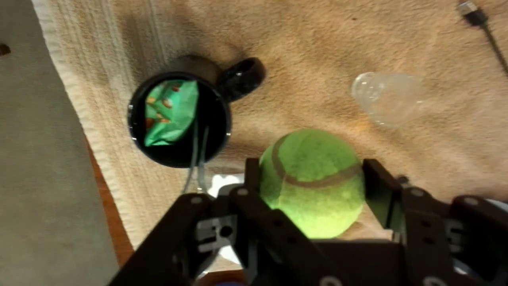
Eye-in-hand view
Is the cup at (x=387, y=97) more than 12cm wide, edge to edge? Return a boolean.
False
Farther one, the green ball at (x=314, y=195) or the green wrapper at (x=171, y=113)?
green wrapper
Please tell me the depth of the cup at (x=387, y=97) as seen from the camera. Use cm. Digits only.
33.0
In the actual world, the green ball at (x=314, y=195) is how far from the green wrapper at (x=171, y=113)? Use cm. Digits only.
15.1
